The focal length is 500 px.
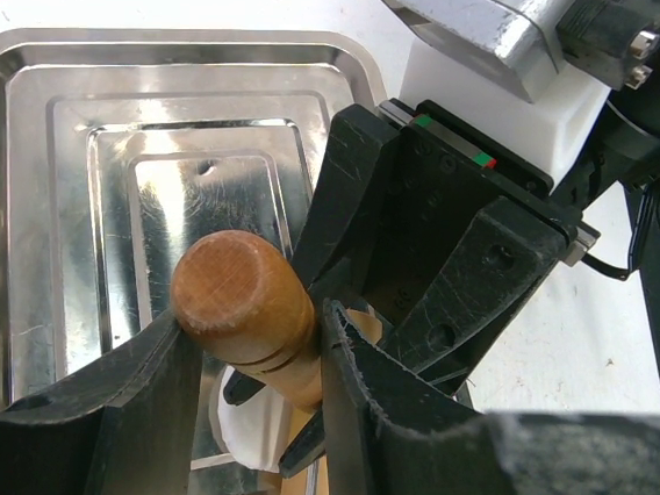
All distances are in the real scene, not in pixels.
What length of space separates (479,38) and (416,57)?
0.06 m

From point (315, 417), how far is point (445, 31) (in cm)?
13.2

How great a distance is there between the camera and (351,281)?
21.0 cm

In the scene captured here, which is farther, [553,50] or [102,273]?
[102,273]

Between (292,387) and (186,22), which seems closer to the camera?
(292,387)

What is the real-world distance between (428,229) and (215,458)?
0.16 meters

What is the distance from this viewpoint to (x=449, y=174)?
0.518 feet

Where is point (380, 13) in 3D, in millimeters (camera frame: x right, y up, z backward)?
(37, 178, -389)

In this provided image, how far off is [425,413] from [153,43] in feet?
1.05

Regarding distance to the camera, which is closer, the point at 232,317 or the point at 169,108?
the point at 232,317

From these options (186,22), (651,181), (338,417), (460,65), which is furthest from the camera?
(186,22)

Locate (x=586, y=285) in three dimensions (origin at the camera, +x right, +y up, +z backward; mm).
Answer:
(173, -26, -359)

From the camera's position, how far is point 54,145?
278 millimetres

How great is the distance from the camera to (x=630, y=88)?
0.573 feet

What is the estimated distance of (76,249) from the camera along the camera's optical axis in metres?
0.26

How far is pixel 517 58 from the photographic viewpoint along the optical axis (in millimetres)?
111

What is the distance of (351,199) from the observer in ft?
0.56

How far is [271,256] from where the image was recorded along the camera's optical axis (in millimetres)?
115

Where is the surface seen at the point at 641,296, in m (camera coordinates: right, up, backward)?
(0.216, -0.035, -0.371)

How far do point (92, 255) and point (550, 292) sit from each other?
0.949 ft

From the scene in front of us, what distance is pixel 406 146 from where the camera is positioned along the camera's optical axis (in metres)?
0.17

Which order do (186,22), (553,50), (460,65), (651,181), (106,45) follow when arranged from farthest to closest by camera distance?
1. (186,22)
2. (106,45)
3. (651,181)
4. (460,65)
5. (553,50)

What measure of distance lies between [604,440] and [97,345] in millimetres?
260
